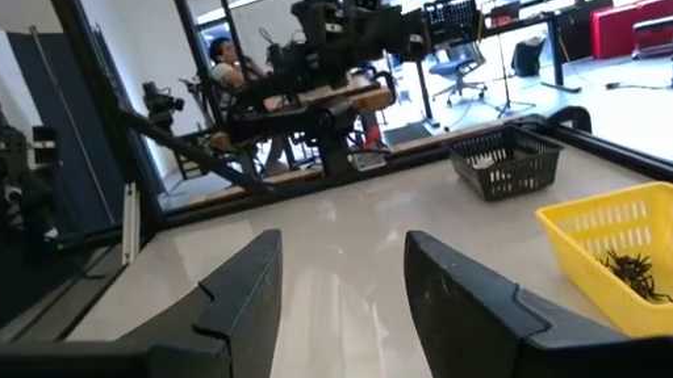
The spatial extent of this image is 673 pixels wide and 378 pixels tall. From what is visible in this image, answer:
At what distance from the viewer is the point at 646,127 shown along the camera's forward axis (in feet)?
8.935

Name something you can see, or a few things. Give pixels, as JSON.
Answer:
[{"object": "person", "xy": [225, 54]}]

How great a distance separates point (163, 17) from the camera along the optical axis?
348.8 cm

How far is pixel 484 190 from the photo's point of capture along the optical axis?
564 mm

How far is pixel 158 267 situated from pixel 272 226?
0.185 metres

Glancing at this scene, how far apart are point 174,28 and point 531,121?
3470 millimetres

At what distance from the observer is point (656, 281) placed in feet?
1.180

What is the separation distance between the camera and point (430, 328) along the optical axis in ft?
0.302

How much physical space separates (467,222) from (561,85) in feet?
11.859

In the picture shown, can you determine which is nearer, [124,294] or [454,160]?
[124,294]

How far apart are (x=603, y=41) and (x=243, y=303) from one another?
14.336ft

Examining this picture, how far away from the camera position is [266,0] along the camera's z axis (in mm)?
2857

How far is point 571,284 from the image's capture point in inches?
14.20

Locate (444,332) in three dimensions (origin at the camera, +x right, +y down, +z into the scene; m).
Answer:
(0.021, 0.028, 0.085)

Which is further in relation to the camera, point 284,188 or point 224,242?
point 284,188

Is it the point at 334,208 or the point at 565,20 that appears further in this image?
the point at 565,20

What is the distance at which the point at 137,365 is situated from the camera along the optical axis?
0.034 meters

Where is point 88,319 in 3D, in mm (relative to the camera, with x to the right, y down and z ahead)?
(-314, 166, 524)
